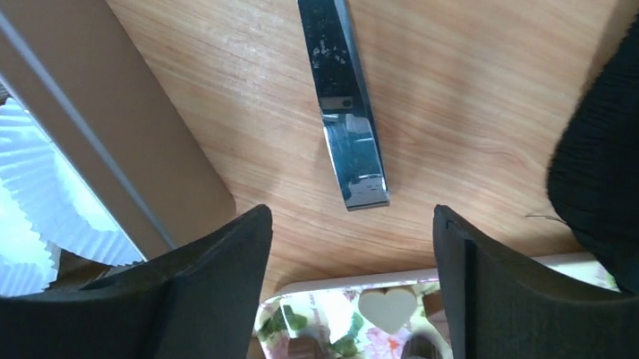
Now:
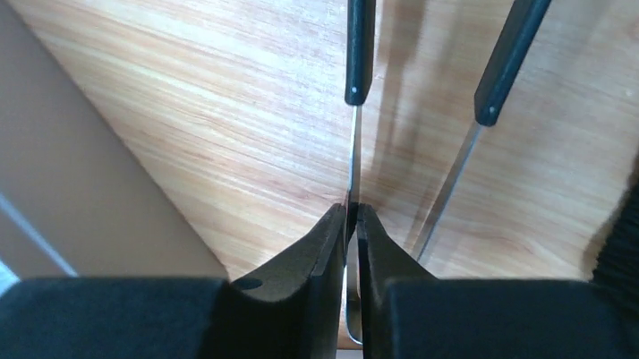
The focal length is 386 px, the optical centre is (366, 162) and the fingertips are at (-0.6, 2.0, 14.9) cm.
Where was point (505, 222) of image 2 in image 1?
[505, 137]
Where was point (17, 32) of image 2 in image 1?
out of view
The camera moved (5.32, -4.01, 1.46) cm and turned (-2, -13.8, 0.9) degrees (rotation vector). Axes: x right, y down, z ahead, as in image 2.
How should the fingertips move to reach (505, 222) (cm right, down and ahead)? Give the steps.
Match in image 1: (505, 137)
Lens distortion: small
Corrected for the turn = (505, 137) rotated by (2, 13.8, -0.9) degrees = (623, 116)
Parallax in x = 623 − 505 = 118 px
Pixels from centre = 623 − 366 = 257 px
Depth = (focal length × move right − pixels from centre × move ahead) / parallax = (386 × 5.32 − 257 × 1.46) / 118 = (2053.52 − 375.22) / 118 = 1678.3 / 118 = 14.2 cm
Right of the camera = (x − centre x) × depth / focal length = (505 − 366) × 14.2 / 386 = 5.1 cm
Down from the camera = (y − centre y) × depth / focal length = (222 − 162) × 14.2 / 386 = 2.2 cm
Offset = (right, down, depth) − fingertips = (5.1, 2.2, 14.2) − (-0.6, 2.0, 14.9) = (5.7, 0.2, -0.7) cm
Would the fingertips close on that exact spot? no
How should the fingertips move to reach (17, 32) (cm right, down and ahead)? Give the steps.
Match in image 1: out of view, so can't triangulate
Depth by eye ≈ 14.9 cm
Right of the camera ≈ -13.6 cm
Down from the camera ≈ -5.1 cm
Offset = (right, down, depth) − fingertips = (-13.6, -5.1, 14.9) − (-0.6, 2.0, 14.9) = (-13.0, -7.1, 0.0) cm
Would the fingertips close on that exact spot? no
